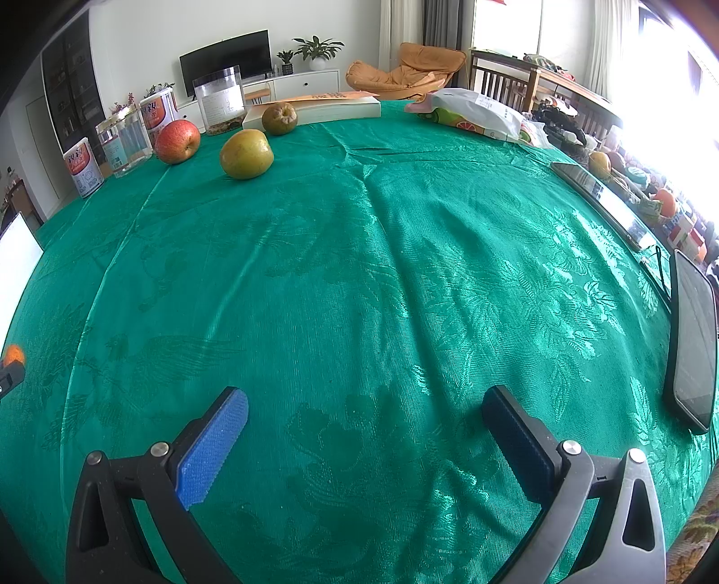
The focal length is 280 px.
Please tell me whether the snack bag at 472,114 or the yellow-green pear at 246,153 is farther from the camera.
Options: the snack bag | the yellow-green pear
the snack bag

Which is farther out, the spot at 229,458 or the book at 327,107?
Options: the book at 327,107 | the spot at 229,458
the book at 327,107

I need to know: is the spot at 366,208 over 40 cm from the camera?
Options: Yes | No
No

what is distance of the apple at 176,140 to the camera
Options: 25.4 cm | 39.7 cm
25.4 cm

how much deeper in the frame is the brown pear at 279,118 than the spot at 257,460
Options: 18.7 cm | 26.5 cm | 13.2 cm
18.7 cm

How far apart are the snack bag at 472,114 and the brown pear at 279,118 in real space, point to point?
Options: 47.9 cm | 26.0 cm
26.0 cm

